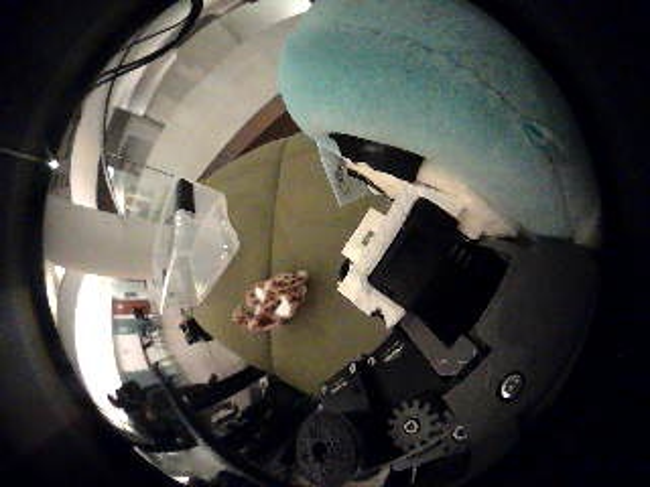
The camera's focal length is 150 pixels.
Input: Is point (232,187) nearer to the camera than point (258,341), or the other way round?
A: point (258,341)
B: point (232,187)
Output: A
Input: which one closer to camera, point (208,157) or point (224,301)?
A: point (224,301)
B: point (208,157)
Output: A
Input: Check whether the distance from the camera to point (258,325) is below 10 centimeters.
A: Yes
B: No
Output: B
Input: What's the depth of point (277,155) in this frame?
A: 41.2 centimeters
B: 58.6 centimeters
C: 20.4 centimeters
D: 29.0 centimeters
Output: A
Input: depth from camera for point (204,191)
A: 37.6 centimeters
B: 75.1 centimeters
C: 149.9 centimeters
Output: A
